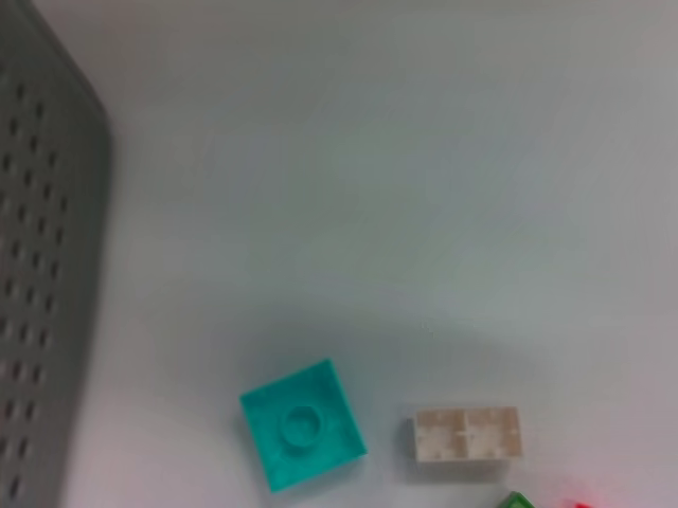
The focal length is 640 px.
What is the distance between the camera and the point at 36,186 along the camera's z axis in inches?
7.11

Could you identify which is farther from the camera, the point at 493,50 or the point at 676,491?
the point at 493,50

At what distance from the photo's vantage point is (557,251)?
21.8 cm

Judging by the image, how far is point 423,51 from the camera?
0.786 ft

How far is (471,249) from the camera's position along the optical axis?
0.724 ft

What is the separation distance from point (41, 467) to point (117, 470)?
29 millimetres

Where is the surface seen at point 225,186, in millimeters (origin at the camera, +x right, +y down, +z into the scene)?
(-39, -26, 233)

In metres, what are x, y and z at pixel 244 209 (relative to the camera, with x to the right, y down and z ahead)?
(-0.031, -0.018, 0.230)

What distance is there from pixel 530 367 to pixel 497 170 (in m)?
0.068

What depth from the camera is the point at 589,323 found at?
0.211m

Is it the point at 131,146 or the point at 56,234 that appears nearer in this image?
the point at 56,234

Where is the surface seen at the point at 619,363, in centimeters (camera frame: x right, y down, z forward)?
(9.1, 3.4, 20.8)

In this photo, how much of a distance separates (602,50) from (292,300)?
14.2 centimetres

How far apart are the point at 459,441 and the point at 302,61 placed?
14.6 cm

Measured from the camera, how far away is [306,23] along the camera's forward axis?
0.247 metres

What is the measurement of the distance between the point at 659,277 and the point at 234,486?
153mm

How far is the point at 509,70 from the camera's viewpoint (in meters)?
0.235

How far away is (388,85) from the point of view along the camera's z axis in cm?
23.8

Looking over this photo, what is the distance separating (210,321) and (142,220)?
1.77 inches

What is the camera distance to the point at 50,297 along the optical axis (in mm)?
188
